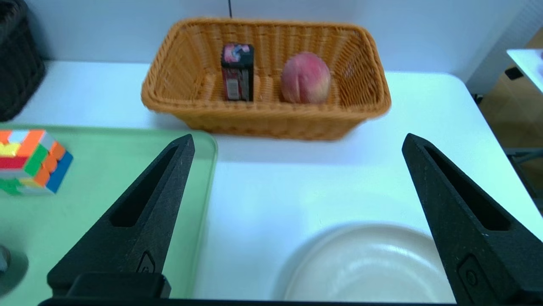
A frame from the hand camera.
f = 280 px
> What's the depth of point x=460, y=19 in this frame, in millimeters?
416
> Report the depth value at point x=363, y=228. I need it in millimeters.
287
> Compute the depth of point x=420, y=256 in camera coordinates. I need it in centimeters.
29
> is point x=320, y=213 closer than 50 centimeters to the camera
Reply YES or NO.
YES.
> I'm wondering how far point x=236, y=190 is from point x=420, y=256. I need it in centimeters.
22
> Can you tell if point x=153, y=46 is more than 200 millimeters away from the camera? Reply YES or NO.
YES.
